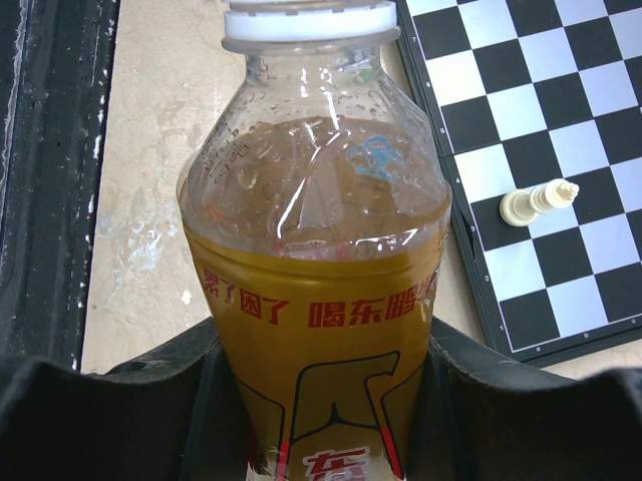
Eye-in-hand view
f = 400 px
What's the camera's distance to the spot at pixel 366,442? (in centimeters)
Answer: approximately 9.2 cm
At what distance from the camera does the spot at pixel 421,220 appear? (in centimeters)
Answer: approximately 6.9 cm
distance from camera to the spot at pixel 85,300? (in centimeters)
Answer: approximately 28.2 cm
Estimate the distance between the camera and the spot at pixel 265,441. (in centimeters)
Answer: approximately 9.2 cm
